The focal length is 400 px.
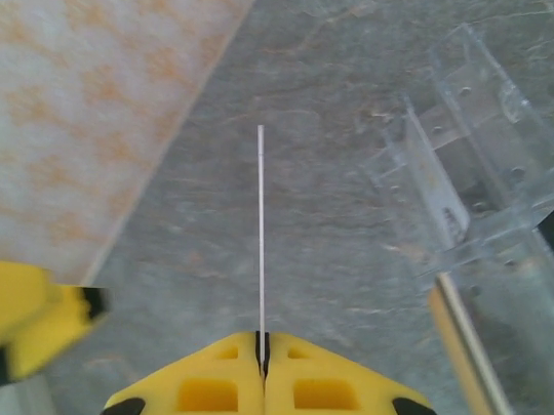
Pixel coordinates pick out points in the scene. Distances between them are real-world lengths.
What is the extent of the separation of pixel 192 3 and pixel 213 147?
0.247 metres

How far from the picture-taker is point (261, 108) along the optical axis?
0.459 metres

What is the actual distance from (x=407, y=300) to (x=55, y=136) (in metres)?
0.489

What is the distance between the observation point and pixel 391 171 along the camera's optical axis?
329 millimetres

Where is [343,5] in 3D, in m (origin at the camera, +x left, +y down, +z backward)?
(-0.072, -0.220, -0.434)

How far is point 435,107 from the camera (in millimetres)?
325

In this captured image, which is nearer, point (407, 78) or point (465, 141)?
point (465, 141)

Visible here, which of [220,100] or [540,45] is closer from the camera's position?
[540,45]

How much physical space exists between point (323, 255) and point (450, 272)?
0.338 feet

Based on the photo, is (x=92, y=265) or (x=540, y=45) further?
(x=92, y=265)

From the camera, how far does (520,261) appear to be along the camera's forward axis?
9.99 inches

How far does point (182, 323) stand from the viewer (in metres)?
0.417

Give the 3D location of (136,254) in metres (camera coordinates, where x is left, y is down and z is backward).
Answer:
(0.180, 0.061, -0.510)

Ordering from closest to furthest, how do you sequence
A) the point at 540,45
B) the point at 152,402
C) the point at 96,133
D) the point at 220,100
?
the point at 152,402 → the point at 540,45 → the point at 220,100 → the point at 96,133

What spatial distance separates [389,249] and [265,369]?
250 millimetres

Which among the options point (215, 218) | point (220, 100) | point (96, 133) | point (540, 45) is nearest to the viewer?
point (540, 45)

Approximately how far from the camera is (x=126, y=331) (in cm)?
47.0

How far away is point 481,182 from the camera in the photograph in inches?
11.12

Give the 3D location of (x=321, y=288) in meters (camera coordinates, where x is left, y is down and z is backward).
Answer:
(-0.037, 0.067, -0.332)

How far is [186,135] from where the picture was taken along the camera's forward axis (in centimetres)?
53.5

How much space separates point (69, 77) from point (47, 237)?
0.230 meters

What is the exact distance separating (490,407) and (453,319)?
46 millimetres

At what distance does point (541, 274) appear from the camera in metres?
0.245
